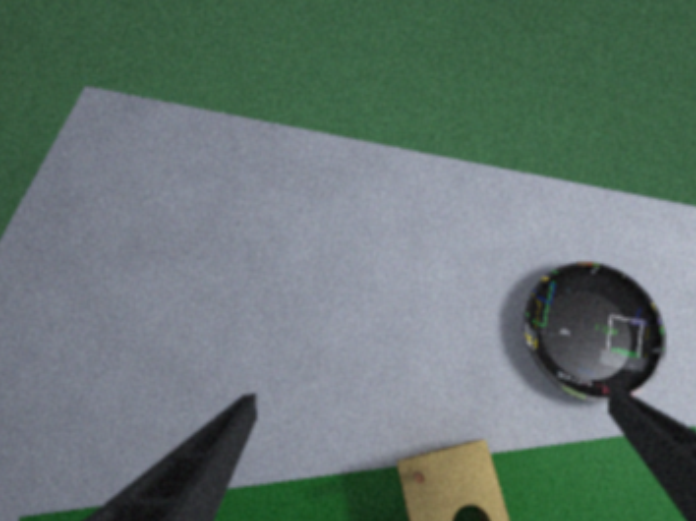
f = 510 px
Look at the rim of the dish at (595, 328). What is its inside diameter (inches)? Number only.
5.0
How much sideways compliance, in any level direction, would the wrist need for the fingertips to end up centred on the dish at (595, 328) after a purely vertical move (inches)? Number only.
8.3
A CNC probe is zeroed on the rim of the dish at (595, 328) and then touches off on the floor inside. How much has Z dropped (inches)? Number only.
1.0
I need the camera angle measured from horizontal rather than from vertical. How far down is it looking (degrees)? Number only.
71
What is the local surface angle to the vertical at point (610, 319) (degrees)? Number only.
89
